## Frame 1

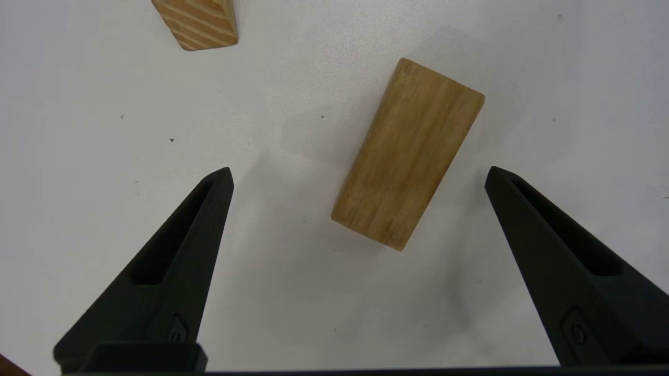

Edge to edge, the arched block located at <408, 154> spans 3 cm.
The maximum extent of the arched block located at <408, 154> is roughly 6 cm.
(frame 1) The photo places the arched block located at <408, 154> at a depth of 11 cm.
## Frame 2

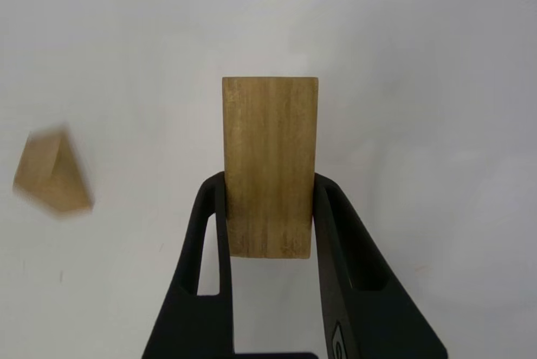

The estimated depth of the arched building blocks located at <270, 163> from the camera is 11 cm.
